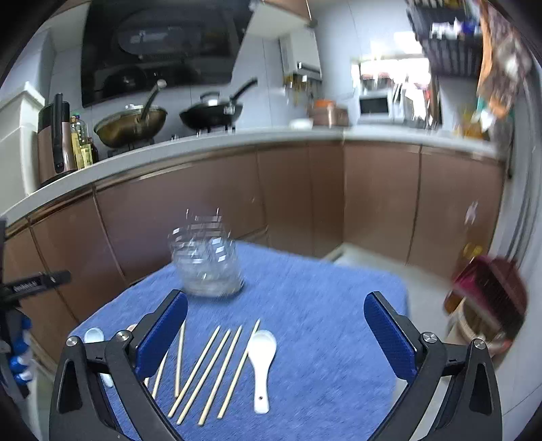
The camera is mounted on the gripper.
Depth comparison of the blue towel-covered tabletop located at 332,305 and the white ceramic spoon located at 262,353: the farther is the blue towel-covered tabletop.
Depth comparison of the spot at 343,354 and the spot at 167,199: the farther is the spot at 167,199.
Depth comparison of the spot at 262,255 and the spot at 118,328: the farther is the spot at 262,255.
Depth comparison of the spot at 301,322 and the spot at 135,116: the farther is the spot at 135,116.
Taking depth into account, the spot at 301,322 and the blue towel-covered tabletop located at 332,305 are 6.9 cm apart.
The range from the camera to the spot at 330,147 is 99.9 cm.
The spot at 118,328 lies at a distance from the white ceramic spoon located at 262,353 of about 32.4 cm.
